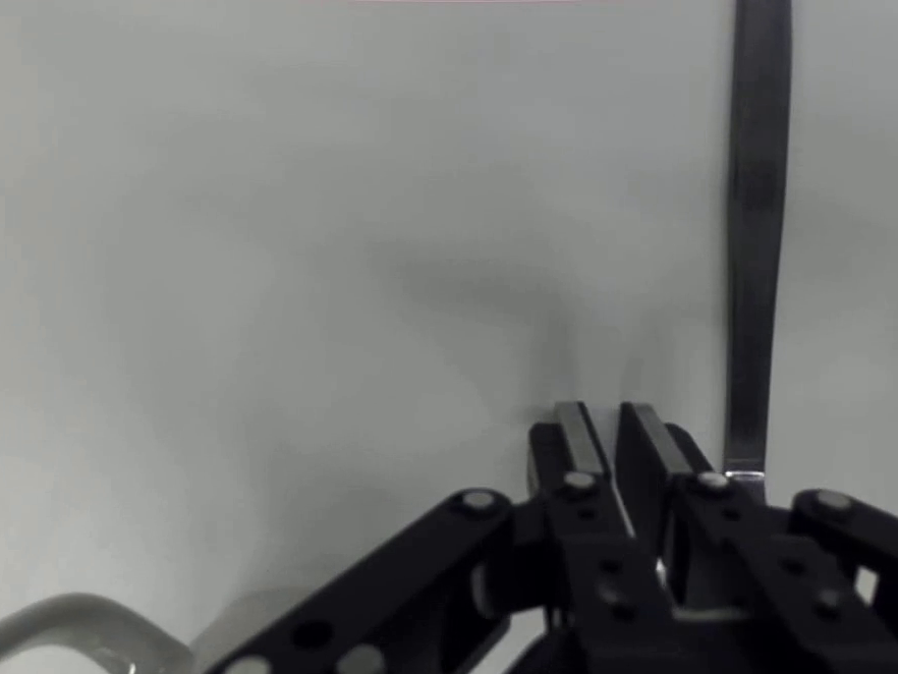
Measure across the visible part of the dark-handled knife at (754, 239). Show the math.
True size ≈ 1.2 cm
Opposite edges: (726, 238), (781, 240)
Size in pixels = √((781 − 726)² + (240 − 238)²) = 55 px
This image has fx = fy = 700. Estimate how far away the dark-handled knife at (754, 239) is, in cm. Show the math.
Distance from the camera = focal length × true size / size in pixels = 700 × 1.2 / 55 = 15.3 cm
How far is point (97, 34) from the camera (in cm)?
15.5
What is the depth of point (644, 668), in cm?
7.4
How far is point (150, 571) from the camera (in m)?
0.19
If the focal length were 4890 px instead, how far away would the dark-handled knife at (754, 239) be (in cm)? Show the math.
Distance from the camera = focal length × true size / size in pixels = 4890 × 1.2 / 55 = 106.7 cm
